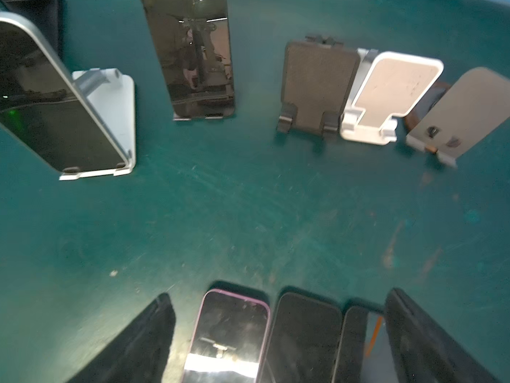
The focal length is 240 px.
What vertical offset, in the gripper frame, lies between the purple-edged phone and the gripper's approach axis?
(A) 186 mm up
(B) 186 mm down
(B) 186 mm down
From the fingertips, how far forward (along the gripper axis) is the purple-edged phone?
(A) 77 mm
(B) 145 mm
(A) 77 mm
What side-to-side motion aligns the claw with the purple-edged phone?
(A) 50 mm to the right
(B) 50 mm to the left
(B) 50 mm to the left
